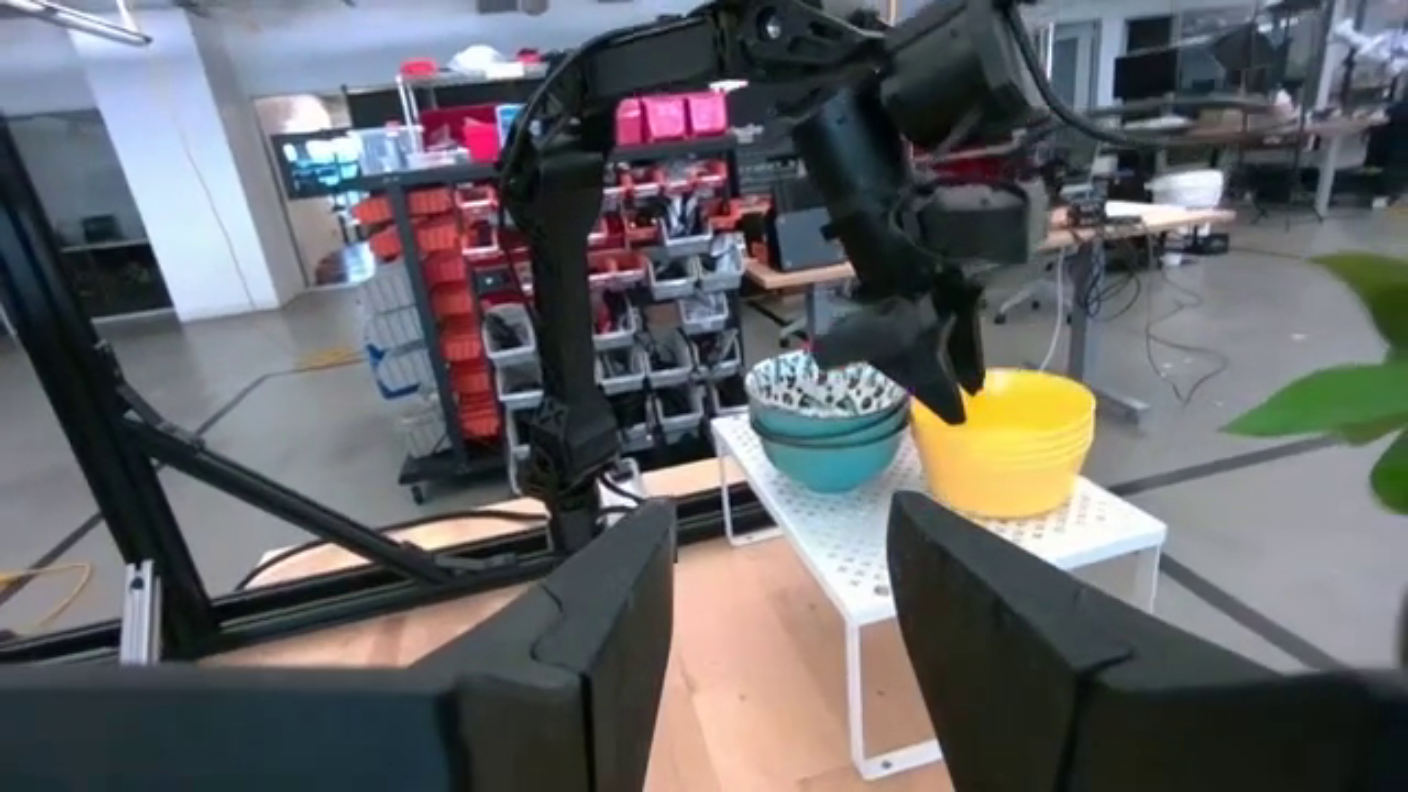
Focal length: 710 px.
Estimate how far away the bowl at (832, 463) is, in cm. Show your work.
Actual size ≈ 8.8 cm
Edge pixels: (768, 458), (892, 458)
Size in the image = 892 − 768 = 124 px
Depth = focal length × actual size / size in the image = 710 × 8.8 / 124 = 50.4 cm
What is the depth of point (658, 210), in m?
2.31
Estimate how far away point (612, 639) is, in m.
0.07
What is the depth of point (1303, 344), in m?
3.32
